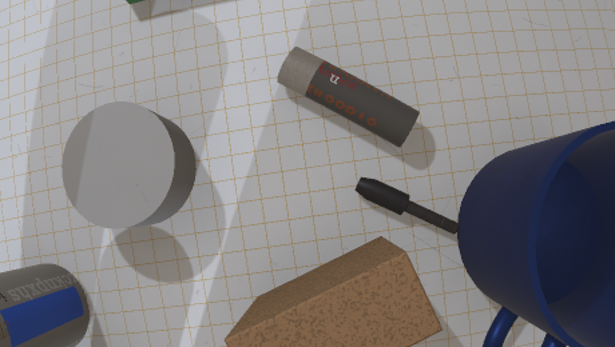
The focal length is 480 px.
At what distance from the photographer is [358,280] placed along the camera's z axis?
161 millimetres

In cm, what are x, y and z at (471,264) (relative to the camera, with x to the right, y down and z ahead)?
(8.0, 4.4, 22.4)

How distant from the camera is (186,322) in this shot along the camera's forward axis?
0.246 m

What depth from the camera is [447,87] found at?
248mm

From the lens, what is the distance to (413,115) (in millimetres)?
228

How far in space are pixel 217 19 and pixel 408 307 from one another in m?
0.184

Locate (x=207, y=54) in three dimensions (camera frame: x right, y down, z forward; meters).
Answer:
(-0.054, -0.066, 0.255)

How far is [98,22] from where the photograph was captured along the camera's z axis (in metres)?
0.260

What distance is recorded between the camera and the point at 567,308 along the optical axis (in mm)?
216

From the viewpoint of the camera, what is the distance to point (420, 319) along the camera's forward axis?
0.521ft

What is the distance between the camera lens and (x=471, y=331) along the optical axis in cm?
23.9

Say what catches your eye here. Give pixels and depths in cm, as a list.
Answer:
- cylinder [127, 167]: 21.6 cm
- battery [348, 96]: 22.9 cm
- box [332, 323]: 16.0 cm
- mug [590, 246]: 23.5 cm
- plug [401, 203]: 23.4 cm
